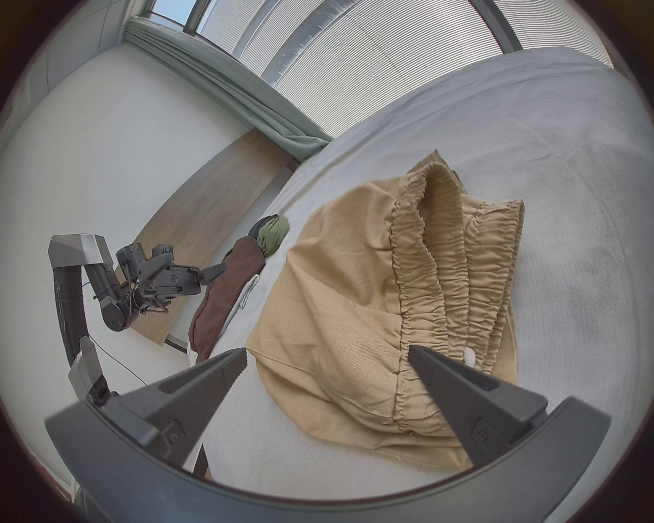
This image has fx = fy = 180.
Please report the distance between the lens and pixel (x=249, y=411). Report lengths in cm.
It's about 16.4 cm away.
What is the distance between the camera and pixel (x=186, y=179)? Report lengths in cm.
Around 79.9 cm.
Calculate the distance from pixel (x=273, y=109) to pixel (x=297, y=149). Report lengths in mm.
Around 327 mm, point to point.
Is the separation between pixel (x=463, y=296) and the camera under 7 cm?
No
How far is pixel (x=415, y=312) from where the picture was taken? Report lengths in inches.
Estimated at 4.0 in.
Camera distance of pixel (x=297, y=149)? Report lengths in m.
1.100 m or so.
